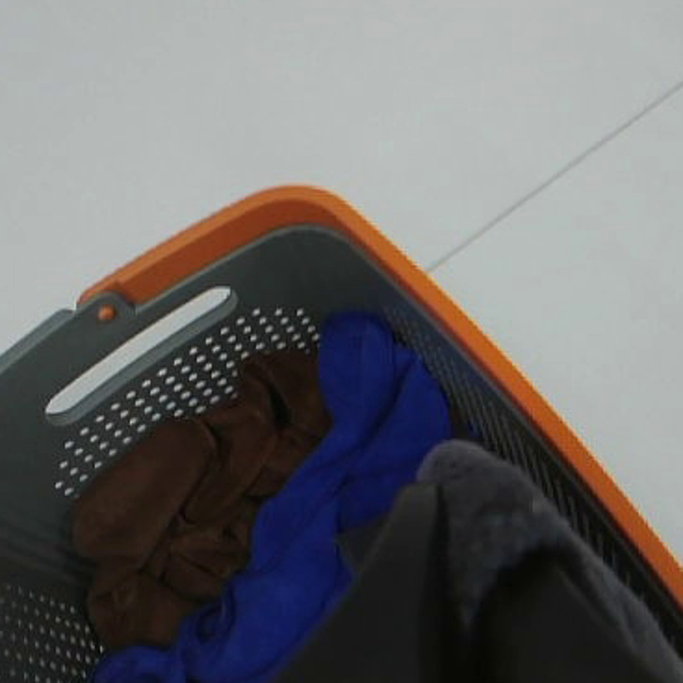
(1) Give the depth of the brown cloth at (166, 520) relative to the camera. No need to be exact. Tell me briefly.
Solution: The z-distance from the camera to the brown cloth at (166, 520) is 52cm.
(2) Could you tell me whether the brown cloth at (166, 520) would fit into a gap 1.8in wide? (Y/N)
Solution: N
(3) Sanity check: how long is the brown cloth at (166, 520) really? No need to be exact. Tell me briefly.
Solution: The longest measurement of the brown cloth at (166, 520) is around 18cm.
